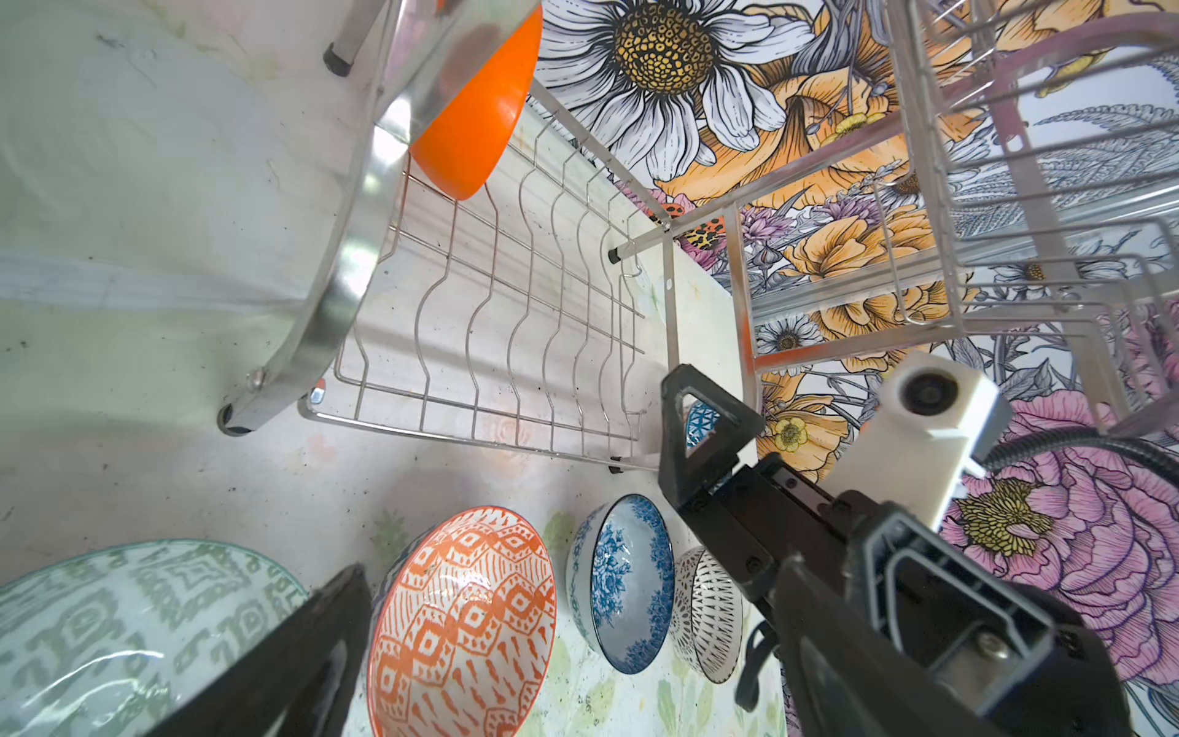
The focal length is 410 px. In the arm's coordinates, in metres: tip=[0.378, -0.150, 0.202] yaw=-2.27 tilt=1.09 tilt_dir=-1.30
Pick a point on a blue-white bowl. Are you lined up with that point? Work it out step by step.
Blue-white bowl: pixel (619, 566)
Where the gripper would land if lowered straight down: (296, 554)
Offset right in the image ≈ 0.261 m
Offset up in the image ≈ -0.023 m
Image right, in the arm's axes = (cos(yaw), sin(yaw)) = (cos(-2.27), sin(-2.27)) = (-0.644, -0.765)
Image up, in the arm's axes = (-sin(yaw), cos(yaw)) = (0.765, -0.644)
Move = offset right × image right + offset up × image up = 0.261 × (-0.644, -0.765) + (-0.023) × (0.765, -0.644) = (-0.186, -0.185) m
Goal = tip + move = (0.378, -0.150) + (-0.186, -0.185) = (0.192, -0.335) m
Distance to move = √((-0.186)² + (-0.185)²) = 0.262 m
Lined up (within 0.02 m)? 0.262 ≥ 0.02, so no
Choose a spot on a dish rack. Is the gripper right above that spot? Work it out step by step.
Dish rack: pixel (525, 254)
Where the gripper would land if lowered straight down: (296, 554)
Offset right in the image ≈ 0.139 m
Offset up in the image ≈ 0.232 m
Image right, in the arm's axes = (cos(yaw), sin(yaw)) = (cos(-2.27), sin(-2.27)) = (-0.644, -0.765)
Image up, in the arm's axes = (-sin(yaw), cos(yaw)) = (0.765, -0.644)
Move = offset right × image right + offset up × image up = 0.139 × (-0.644, -0.765) + 0.232 × (0.765, -0.644) = (0.088, -0.256) m
Goal = tip + move = (0.378, -0.150) + (0.088, -0.256) = (0.466, -0.406) m
Distance to move = √(0.088² + (-0.256)²) = 0.271 m
Lined up (within 0.02 m)? 0.271 ≥ 0.02, so no
